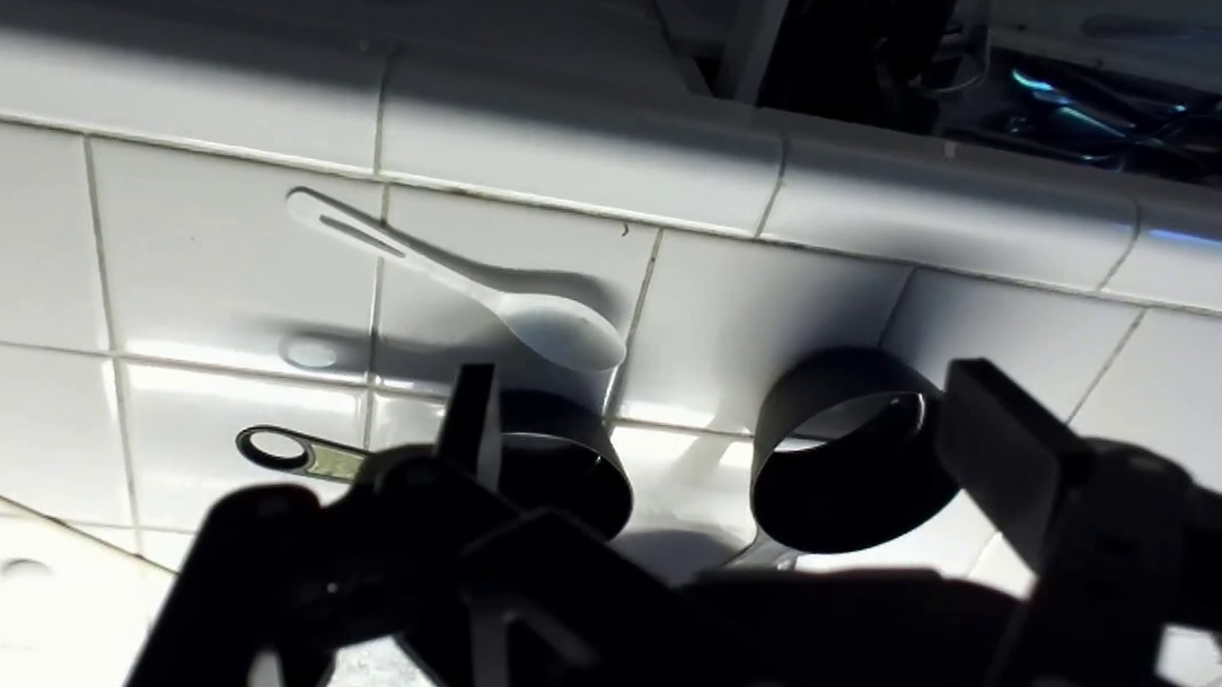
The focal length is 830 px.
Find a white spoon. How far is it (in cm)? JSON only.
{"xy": [560, 327], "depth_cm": 35.6}
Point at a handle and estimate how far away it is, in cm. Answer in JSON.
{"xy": [324, 459], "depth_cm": 35.4}
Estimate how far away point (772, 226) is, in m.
0.34
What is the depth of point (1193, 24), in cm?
46.6
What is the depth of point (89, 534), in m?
0.42
